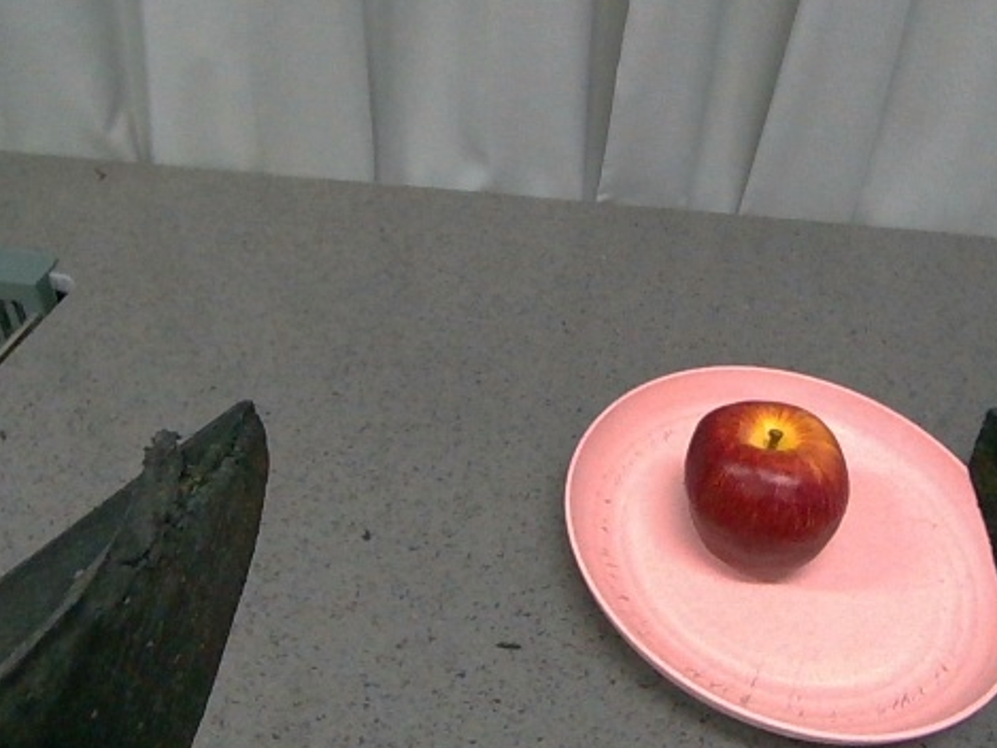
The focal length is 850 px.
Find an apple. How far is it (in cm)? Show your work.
Pixel: (764, 468)
Opposite edges: (767, 402), (767, 579)
Size in pixels = 579 - 402 = 177 px
True size ≈ 8.4 cm
Distance from the camera = focal length × true size / size in pixels = 850 × 8.4 / 177 = 40.3 cm
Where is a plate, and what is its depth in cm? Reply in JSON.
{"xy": [887, 642], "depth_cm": 39.6}
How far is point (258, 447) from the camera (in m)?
0.10
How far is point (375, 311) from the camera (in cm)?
60.2
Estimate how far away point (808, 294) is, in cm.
65.5
